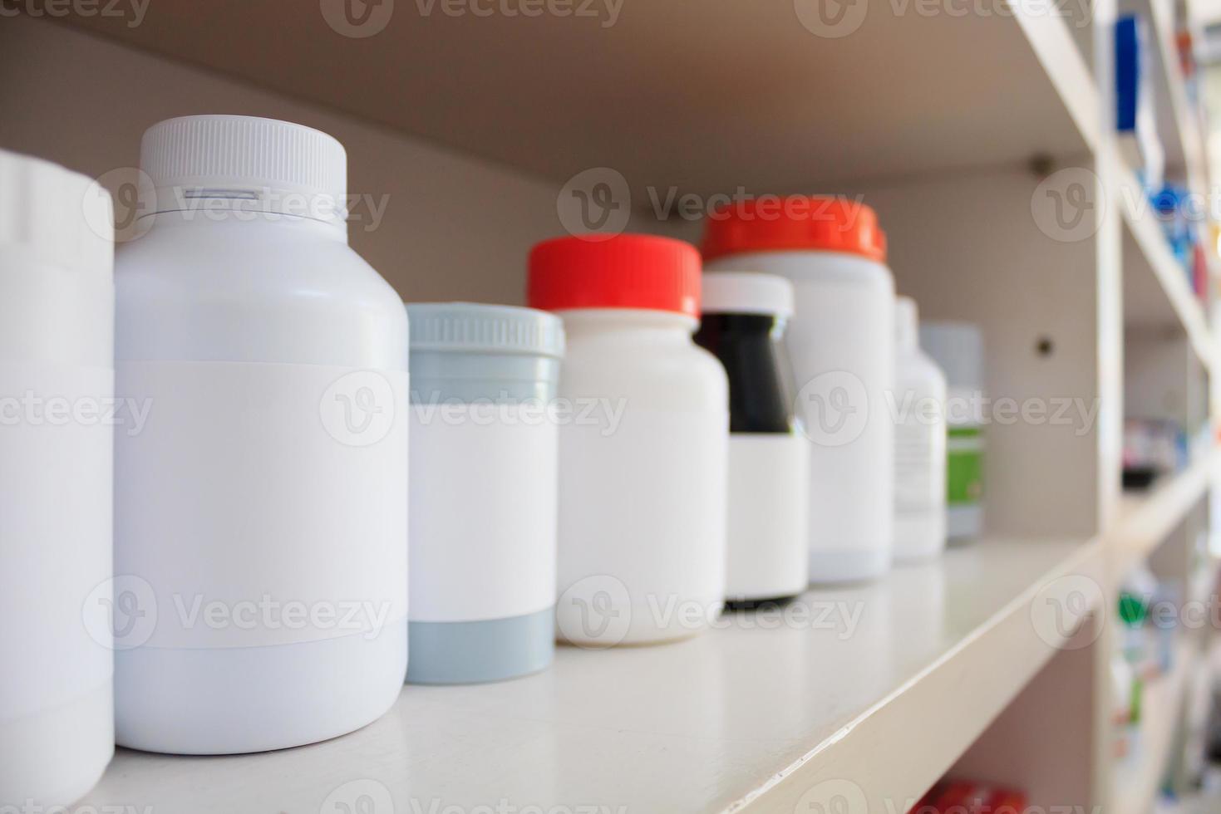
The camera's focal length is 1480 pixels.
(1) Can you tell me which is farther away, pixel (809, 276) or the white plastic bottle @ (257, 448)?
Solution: pixel (809, 276)
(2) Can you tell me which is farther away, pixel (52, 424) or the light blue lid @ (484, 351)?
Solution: the light blue lid @ (484, 351)
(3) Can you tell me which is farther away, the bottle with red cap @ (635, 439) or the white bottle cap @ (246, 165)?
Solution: the bottle with red cap
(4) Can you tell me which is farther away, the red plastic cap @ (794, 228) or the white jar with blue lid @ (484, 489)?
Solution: the red plastic cap
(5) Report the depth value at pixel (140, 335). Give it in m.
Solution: 0.289 m
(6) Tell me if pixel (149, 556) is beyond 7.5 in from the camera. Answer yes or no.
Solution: yes
